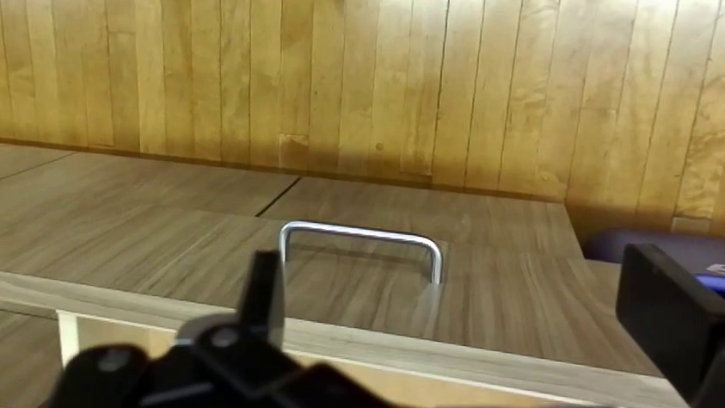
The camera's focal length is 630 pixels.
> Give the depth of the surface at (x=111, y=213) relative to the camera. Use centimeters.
85.3 centimeters
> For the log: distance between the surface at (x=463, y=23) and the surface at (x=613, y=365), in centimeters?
82.7 centimeters
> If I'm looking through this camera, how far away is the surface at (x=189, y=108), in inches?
46.7 inches
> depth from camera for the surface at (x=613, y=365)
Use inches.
12.6 inches
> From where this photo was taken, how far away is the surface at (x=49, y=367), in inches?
19.5 inches
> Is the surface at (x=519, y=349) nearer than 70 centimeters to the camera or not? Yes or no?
yes
